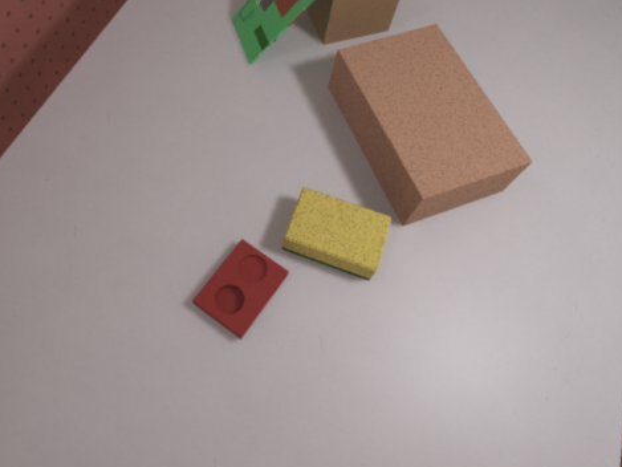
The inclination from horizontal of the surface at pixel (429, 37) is 0 deg.
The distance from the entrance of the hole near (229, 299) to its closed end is 1.0 cm.
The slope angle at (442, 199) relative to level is 90 deg.
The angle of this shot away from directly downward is 24 deg.
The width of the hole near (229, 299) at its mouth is 3.1 cm.
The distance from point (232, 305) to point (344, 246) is 12.9 cm.
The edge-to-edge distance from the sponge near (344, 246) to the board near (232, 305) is 2.0 cm.
